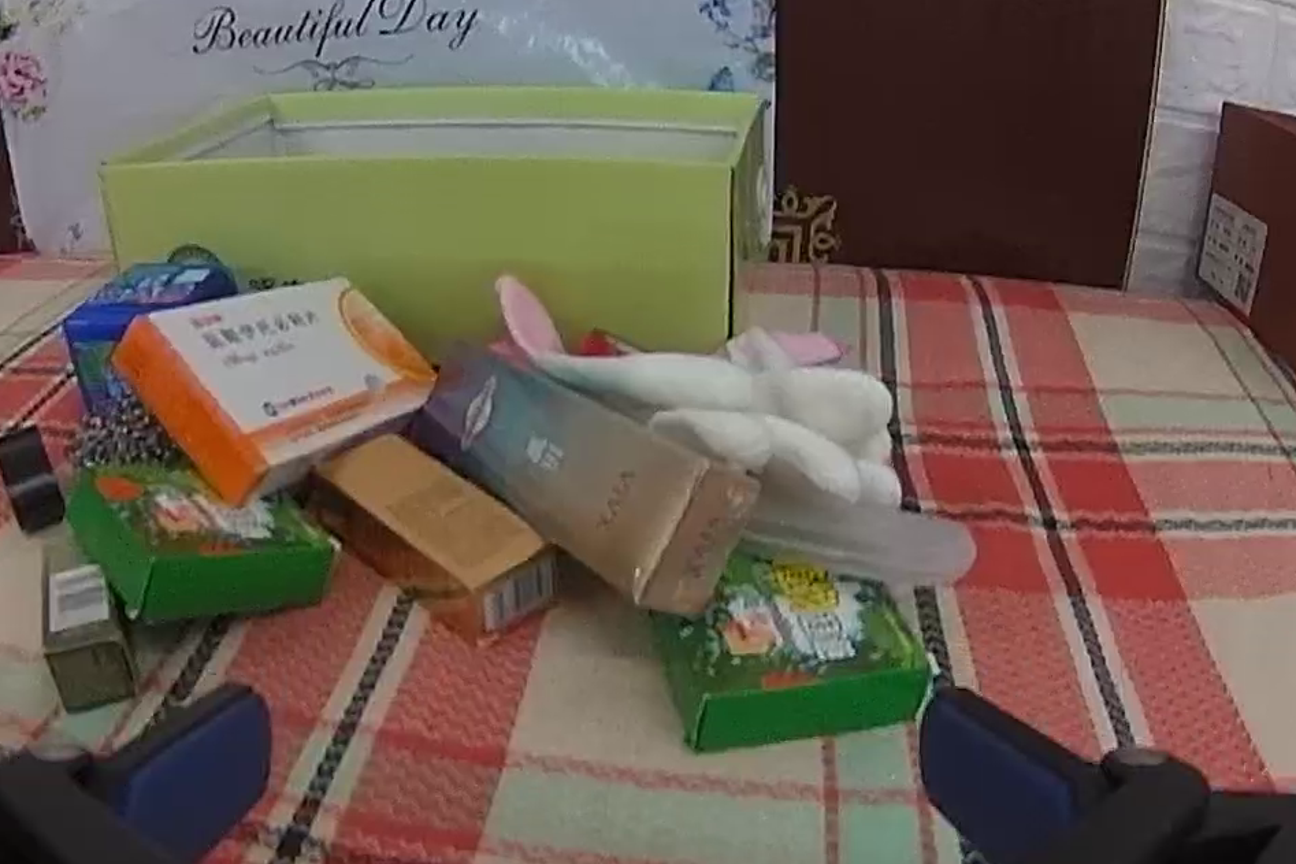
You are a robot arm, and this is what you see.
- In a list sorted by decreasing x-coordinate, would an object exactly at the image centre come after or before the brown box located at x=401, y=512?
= before
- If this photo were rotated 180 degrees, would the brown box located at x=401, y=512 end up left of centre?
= no
